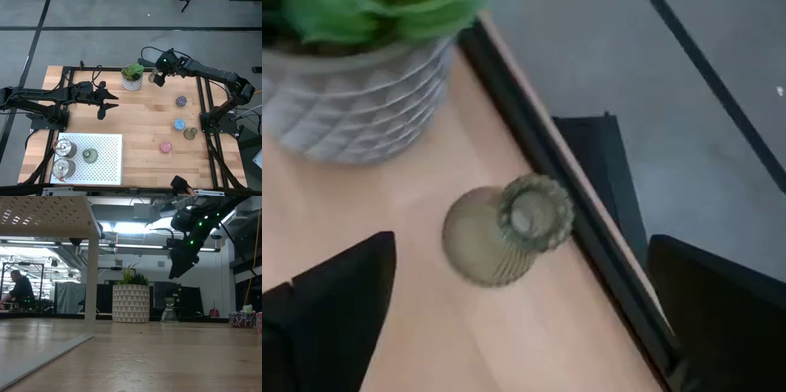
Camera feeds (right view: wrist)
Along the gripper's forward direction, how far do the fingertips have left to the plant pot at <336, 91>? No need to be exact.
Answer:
The forward distance from the fingertips along the gripper's axis to the plant pot at <336, 91> is 7 centimetres.
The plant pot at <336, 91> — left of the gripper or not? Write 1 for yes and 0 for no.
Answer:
1
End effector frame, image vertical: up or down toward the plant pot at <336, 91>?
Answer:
For pointing at the plant pot at <336, 91>, the required shift in the wrist image is up.
